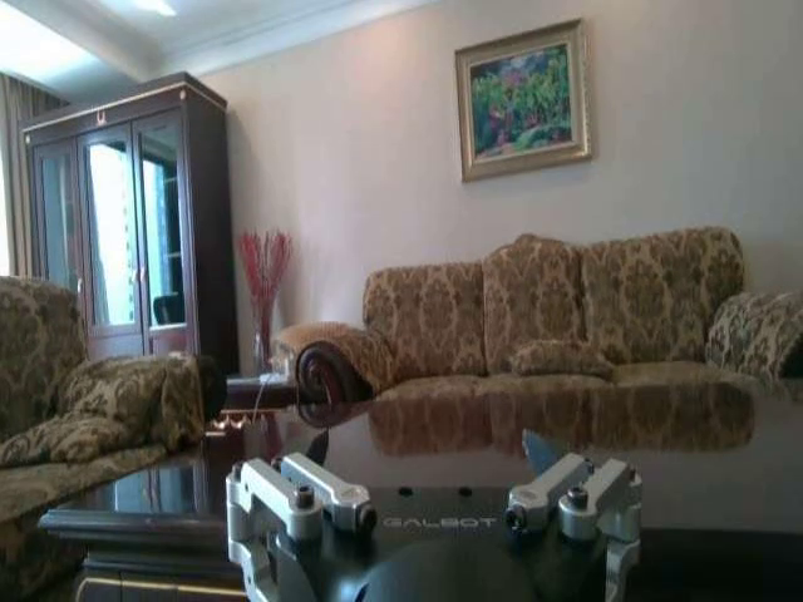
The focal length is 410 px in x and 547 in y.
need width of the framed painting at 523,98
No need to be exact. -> 0.8m.
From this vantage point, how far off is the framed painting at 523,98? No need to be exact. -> 2.6m.
